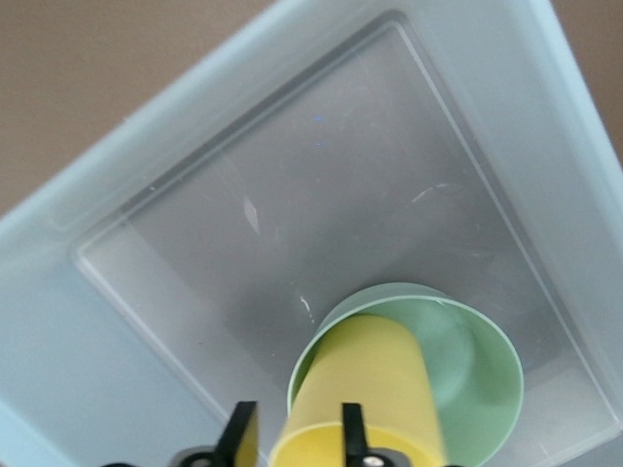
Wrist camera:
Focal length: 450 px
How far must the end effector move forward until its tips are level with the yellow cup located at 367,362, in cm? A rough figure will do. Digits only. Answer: 4
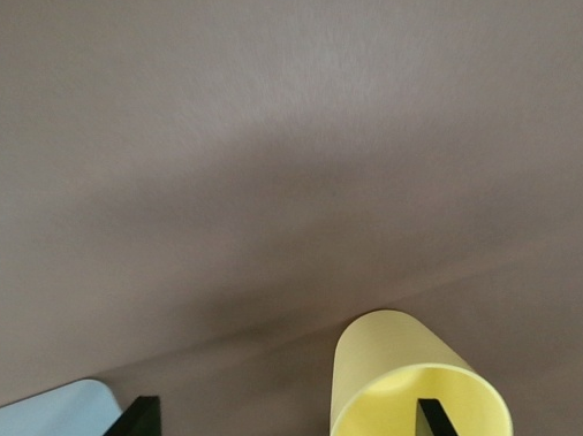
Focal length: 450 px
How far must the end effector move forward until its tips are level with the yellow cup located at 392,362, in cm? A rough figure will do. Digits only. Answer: 2
